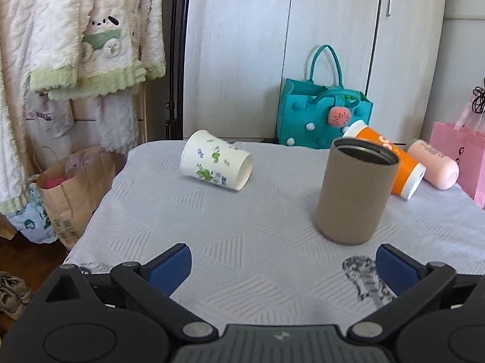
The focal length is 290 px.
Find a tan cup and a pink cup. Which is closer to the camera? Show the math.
Tan cup: at (354, 195), depth ≈ 28.3 cm
Pink cup: at (434, 163), depth ≈ 47.5 cm
Compare the depths: 28.3 < 47.5
Closer to the camera: tan cup
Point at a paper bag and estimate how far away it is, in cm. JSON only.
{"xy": [71, 192], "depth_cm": 77.6}
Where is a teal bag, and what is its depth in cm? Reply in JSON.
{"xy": [321, 110], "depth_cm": 87.8}
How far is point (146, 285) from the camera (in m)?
0.080
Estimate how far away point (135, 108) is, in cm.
96.6
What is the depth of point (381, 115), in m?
1.175
